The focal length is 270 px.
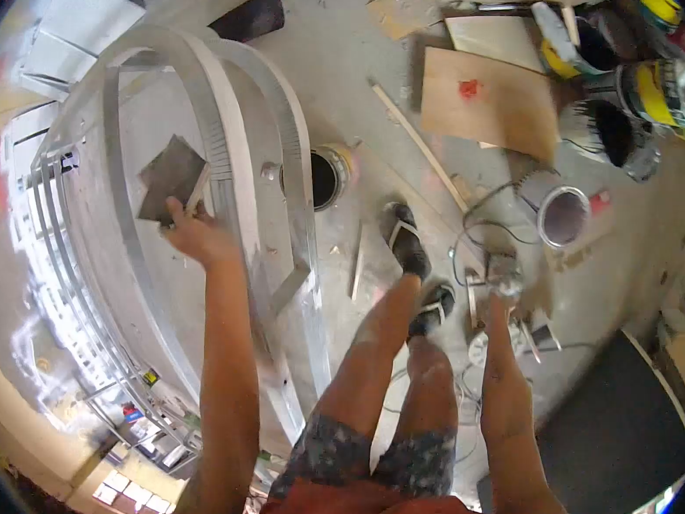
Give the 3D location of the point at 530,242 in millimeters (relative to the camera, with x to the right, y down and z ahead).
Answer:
(597, -41, 701)

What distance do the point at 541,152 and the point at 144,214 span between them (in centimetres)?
96.8

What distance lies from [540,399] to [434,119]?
126.3 cm

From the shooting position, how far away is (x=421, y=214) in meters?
0.769

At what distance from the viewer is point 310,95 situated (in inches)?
28.93

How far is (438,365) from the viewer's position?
50.7 cm

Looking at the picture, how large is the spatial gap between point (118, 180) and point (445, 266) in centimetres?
97.3

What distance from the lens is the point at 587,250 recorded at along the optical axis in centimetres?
65.8

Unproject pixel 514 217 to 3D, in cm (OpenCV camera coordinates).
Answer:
(52.8, -11.7, 69.5)

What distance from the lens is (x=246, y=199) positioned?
37.5 centimetres

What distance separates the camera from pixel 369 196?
2.653ft

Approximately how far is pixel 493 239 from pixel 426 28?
0.678m

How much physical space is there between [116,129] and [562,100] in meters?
1.196

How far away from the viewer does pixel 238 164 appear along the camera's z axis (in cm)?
34.3

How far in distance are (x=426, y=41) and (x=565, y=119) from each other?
46.3 cm

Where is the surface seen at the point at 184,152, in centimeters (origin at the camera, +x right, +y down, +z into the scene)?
(-23.6, -15.2, 32.5)

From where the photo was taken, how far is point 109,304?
2.073m

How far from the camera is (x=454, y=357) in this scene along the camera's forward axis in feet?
3.147
